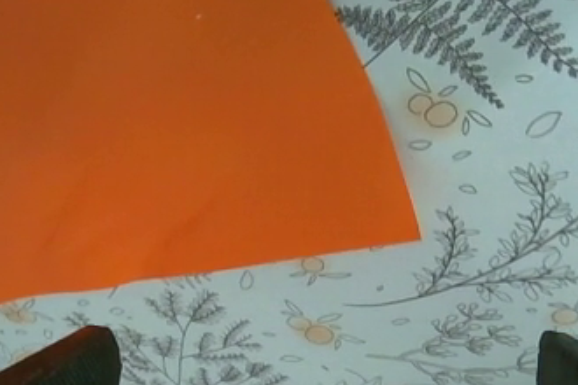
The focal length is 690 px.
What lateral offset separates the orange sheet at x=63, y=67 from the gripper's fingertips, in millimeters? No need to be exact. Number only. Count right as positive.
-75

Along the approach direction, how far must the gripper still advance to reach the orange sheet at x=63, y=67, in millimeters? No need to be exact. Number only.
84

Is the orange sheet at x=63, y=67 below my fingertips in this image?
no

